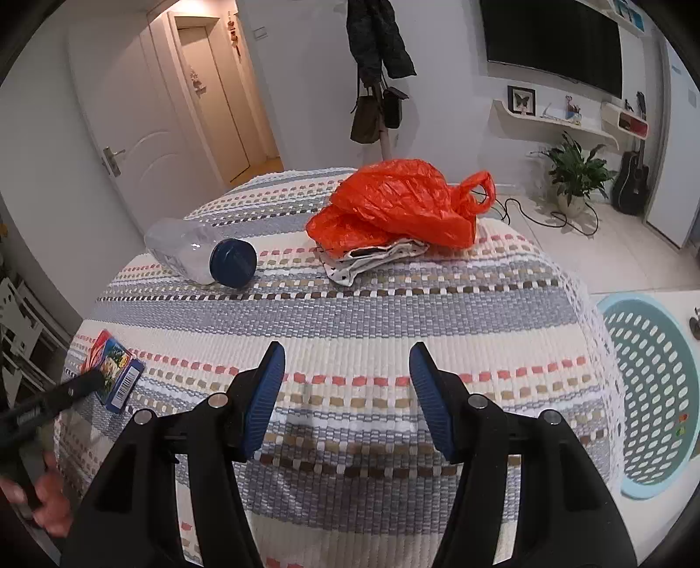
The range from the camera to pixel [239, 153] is 273.1 centimeters.
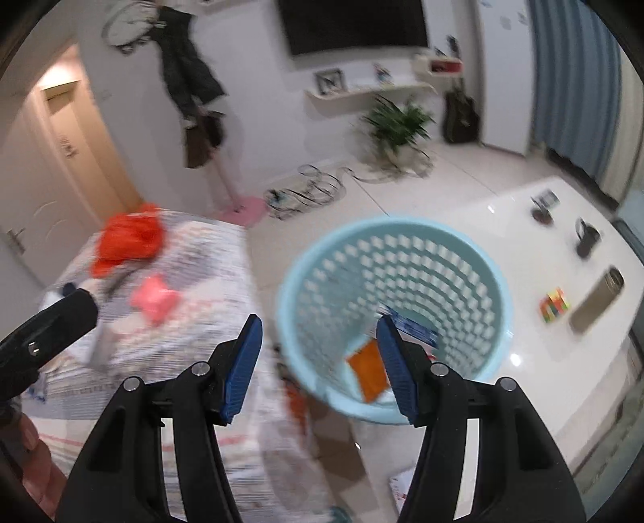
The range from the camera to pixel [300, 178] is 176.1 centimeters.
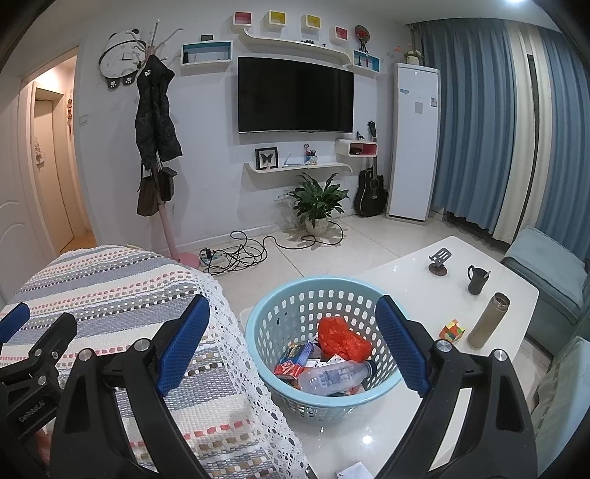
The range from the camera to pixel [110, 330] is 20.8 centimeters.
